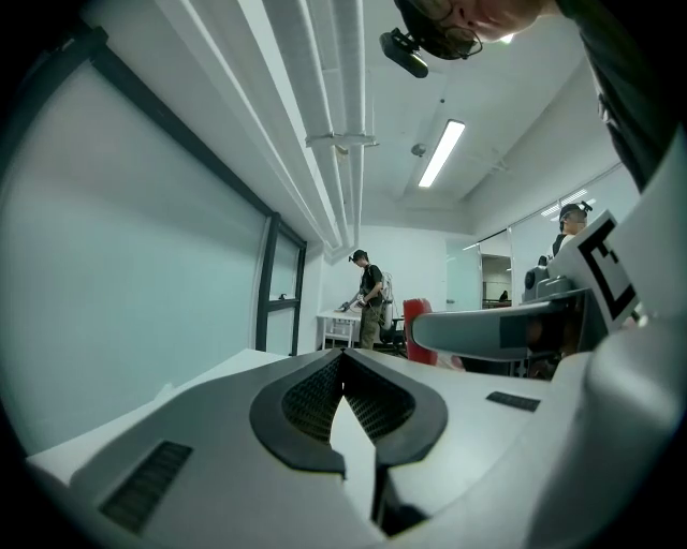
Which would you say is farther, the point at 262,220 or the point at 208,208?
the point at 262,220

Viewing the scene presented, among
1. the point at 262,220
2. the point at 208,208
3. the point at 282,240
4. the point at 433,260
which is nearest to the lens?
the point at 208,208

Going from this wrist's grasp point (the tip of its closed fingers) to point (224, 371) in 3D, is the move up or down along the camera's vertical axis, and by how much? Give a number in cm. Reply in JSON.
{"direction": "down", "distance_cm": 31.5}

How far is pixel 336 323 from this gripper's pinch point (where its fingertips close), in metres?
2.917

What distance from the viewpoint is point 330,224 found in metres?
2.226

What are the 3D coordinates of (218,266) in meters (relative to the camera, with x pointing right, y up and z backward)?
(-0.791, 0.045, -0.903)

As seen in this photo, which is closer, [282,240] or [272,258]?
[272,258]

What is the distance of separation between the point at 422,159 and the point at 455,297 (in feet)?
8.964

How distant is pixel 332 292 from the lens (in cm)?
321.9

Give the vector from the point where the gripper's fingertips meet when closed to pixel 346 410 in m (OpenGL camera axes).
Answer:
(0.005, -0.352, -0.290)

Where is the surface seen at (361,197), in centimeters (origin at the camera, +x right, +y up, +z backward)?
(19.2, 75.0, -152.1)

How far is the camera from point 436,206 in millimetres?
3305

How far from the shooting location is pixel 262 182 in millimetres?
967

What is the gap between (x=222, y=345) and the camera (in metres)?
0.935

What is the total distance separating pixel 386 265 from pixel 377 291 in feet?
4.062

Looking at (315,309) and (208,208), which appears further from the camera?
(315,309)

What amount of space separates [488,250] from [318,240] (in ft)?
11.796

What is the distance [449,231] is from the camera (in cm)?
319.1

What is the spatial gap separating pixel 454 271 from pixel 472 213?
1.574m

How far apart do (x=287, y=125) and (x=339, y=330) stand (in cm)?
288.7

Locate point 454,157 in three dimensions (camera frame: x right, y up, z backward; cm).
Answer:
(192.9, 199.7, -210.7)

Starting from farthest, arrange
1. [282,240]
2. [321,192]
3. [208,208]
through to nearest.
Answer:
[282,240] > [321,192] > [208,208]

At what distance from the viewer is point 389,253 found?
10.551 ft

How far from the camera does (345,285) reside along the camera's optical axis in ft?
10.547

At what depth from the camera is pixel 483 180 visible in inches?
102.40

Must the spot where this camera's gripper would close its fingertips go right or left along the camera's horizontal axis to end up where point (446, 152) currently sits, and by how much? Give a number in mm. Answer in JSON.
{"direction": "right", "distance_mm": 1257}

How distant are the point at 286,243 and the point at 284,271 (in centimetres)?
33.6
